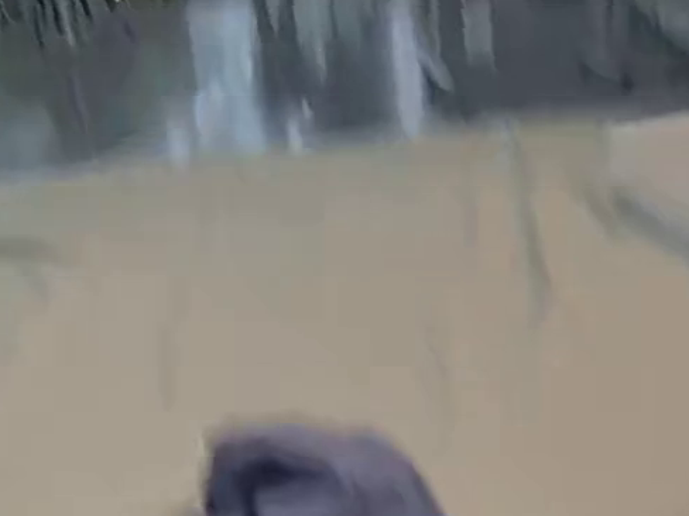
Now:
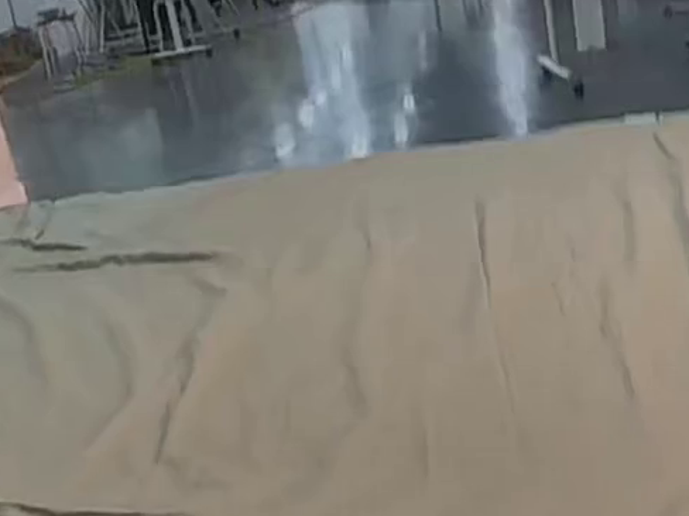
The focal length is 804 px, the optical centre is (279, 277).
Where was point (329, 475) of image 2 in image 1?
[127, 476]
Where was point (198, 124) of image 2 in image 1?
[87, 120]
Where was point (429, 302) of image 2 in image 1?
[256, 300]
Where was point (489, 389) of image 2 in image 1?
[302, 391]
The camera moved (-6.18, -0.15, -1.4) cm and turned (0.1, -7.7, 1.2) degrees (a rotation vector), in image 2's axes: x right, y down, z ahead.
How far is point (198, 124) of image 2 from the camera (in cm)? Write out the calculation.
Same point in image 1: (87, 120)
Lens distortion: small
Corrected for the turn = (87, 120) rotated by (-0.1, 7.7, -1.2) degrees = (195, 128)
Shift in y = 128 − 124 = 4 px, too small to triangulate
Depth by eye ≈ 393.3 cm
